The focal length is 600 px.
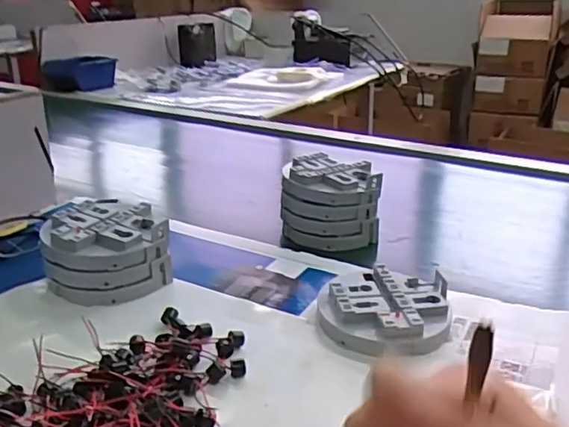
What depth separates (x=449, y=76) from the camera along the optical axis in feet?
8.438

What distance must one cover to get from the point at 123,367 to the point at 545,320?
12.68 inches

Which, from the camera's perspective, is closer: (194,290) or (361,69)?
(194,290)

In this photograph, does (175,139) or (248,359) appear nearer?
(248,359)

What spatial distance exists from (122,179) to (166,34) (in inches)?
24.49

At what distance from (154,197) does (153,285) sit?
161.9cm

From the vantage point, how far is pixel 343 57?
1619 millimetres

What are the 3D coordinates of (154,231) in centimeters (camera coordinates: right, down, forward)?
(-10.9, 1.5, 50.7)

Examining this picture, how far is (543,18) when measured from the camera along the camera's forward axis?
2510mm

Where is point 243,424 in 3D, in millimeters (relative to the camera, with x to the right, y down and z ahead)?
(-25, 130, 370)

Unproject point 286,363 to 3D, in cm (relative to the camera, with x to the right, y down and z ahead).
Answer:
(0.1, 10.6, 42.4)

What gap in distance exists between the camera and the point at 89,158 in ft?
6.599

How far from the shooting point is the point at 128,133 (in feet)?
6.513

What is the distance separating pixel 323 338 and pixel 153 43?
1.316 m

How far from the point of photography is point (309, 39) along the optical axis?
1.614 meters

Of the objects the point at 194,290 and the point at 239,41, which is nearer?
the point at 194,290

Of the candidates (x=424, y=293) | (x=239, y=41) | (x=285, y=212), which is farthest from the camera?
(x=239, y=41)

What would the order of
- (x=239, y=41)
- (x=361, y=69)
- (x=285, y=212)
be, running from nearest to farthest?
(x=285, y=212) → (x=361, y=69) → (x=239, y=41)

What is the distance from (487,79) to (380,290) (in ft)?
7.075

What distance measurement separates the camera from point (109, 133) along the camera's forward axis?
2.015 metres

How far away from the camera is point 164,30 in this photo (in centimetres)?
162.5

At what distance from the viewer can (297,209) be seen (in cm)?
61.3

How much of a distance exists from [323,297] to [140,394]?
0.579 feet
